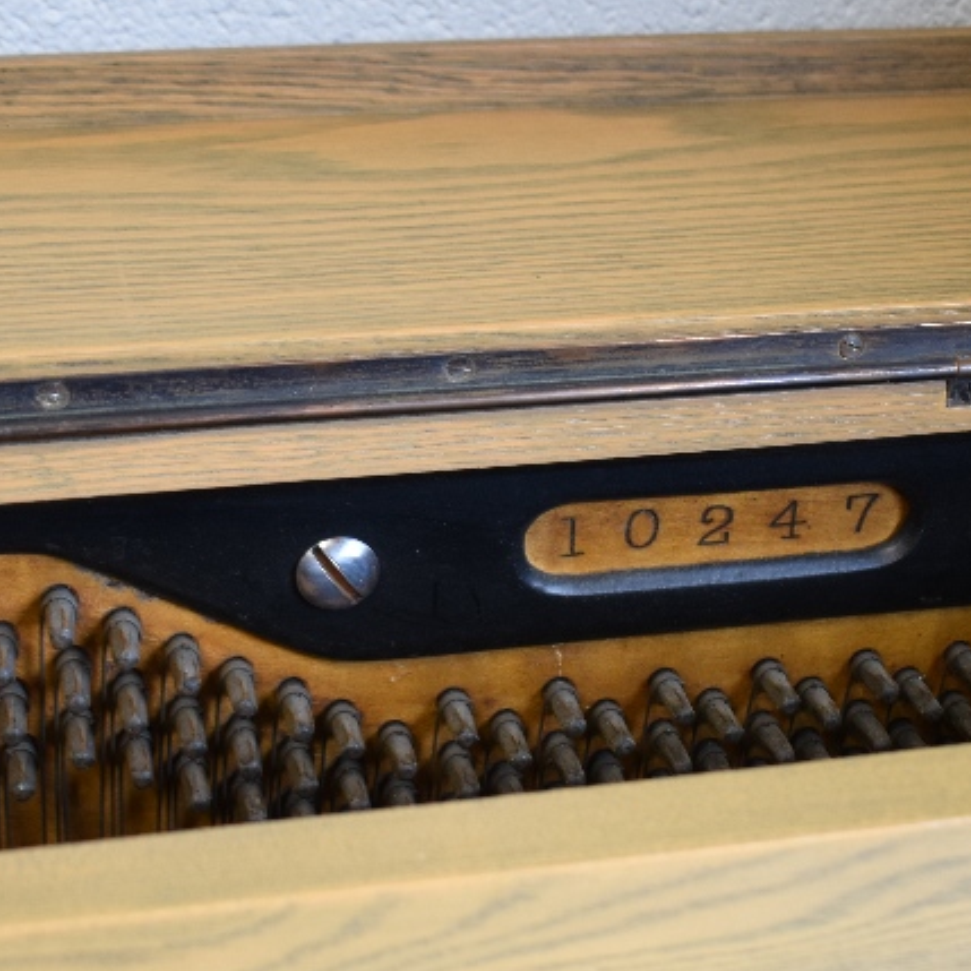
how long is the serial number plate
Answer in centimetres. Physically, the serial number plate is about 11.1 centimetres in length.
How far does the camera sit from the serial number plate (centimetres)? From where the picture was taken, the serial number plate is about 87.1 centimetres away.
